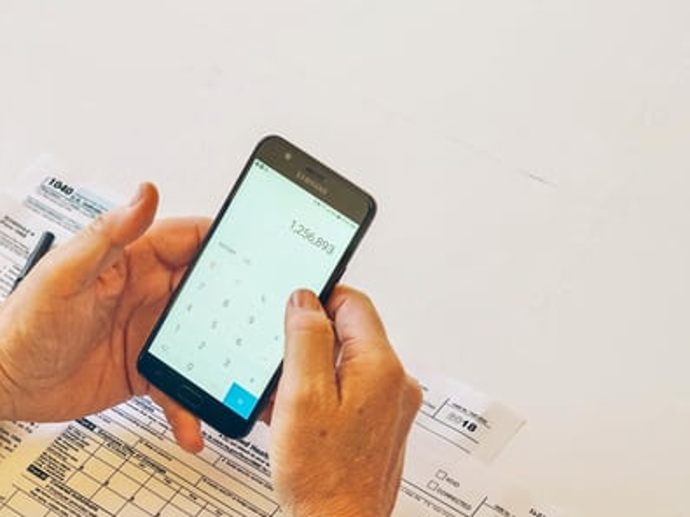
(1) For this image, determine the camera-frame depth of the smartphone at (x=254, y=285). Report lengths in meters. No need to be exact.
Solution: 0.88 meters
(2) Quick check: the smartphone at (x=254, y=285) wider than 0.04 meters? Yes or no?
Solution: yes
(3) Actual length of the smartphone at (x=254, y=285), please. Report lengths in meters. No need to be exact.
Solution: 0.13 meters
